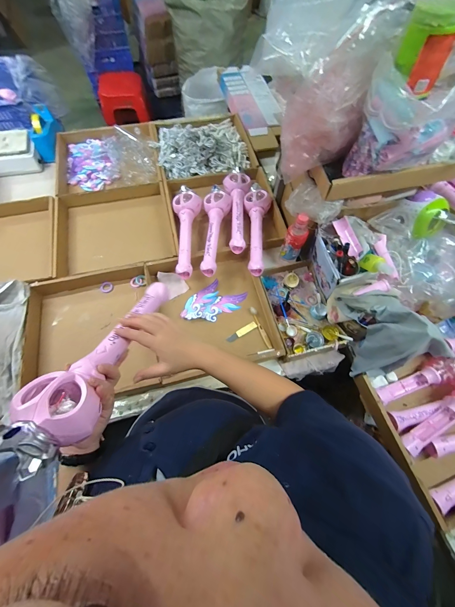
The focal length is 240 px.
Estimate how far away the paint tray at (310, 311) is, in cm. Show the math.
Edge pixels: (287, 270), (316, 351)
Physical size ≈ 27.0 cm
Size in pixels = √((316 − 287)² + (351 − 270)²) = 86 px
Depth = focal length × physical size / size in pixels = 240 × 27.0 / 86 = 75.3 cm
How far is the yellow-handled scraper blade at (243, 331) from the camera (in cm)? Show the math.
Edge pixels: (227, 341), (256, 323)
Physical size ≈ 10.3 cm
Size in pixels = √((256 − 227)² + (341 − 323)²) = 34 px
Depth = focal length × physical size / size in pixels = 240 × 10.3 / 34 = 72.7 cm
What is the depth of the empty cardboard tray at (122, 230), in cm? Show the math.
Edge pixels: (55, 236), (171, 217)
Physical size ≈ 42.5 cm
Size in pixels = √((171 − 55)² + (236 − 217)²) = 118 px
Depth = focal length × physical size / size in pixels = 240 × 42.5 / 118 = 86.4 cm
